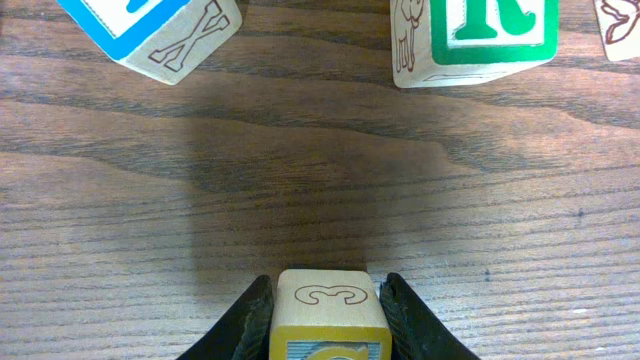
the surface at (472, 160)–the surface at (72, 221) distance (cm) = 13
the surface at (472, 160) z-depth (cm) = 11
the surface at (576, 311) camera distance (cm) = 12
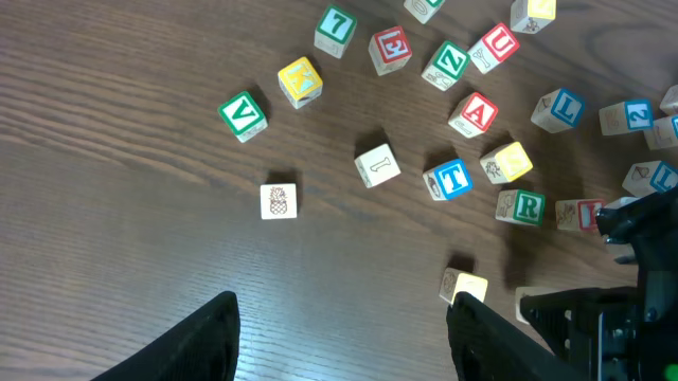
the surface at (118, 280)–the surface at (441, 225) distance (cm) = 31
the surface at (513, 51) z-depth (cm) = 33
the surface at (441, 225) camera distance (cm) = 35
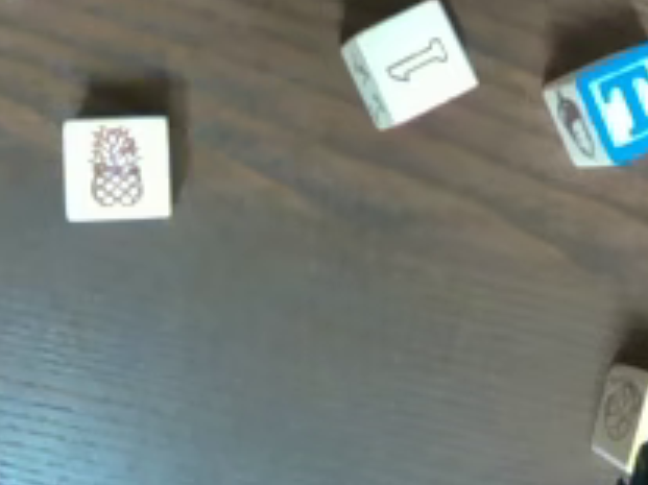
the surface at (433, 214)–the surface at (593, 276) distance (cm) = 6
the surface at (580, 348) z-depth (cm) = 35
the surface at (593, 276) camera distance (cm) = 35
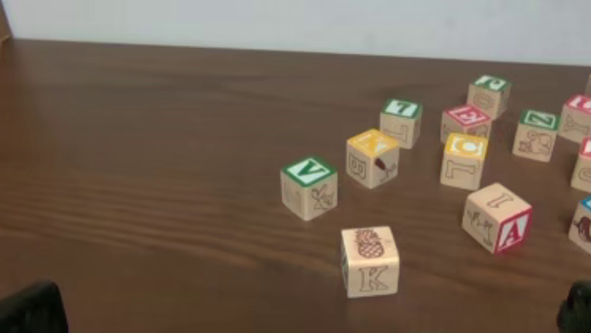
the surface at (411, 110)–the surface at (198, 278) distance (cm) = 22
the surface at (274, 317) z-depth (cm) = 31
the surface at (89, 22) camera distance (cm) = 67
